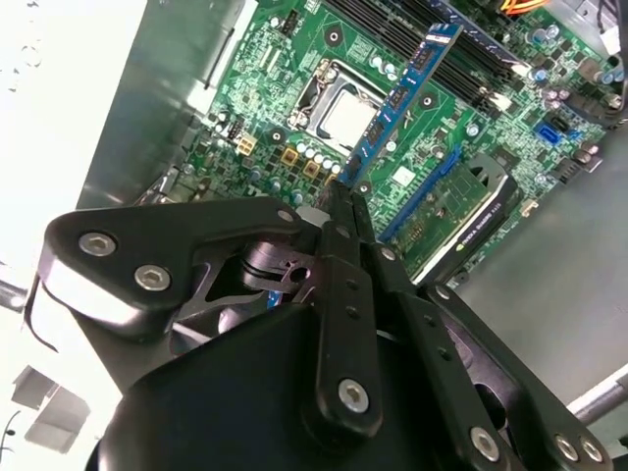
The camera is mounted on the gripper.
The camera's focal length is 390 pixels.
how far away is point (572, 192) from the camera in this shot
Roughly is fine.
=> 11 inches
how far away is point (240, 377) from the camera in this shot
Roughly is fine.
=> 3 inches
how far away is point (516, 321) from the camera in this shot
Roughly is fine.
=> 10 inches
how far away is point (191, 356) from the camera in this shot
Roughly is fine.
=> 3 inches
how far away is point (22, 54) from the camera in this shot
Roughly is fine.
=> 5 inches
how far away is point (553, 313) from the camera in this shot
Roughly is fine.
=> 9 inches
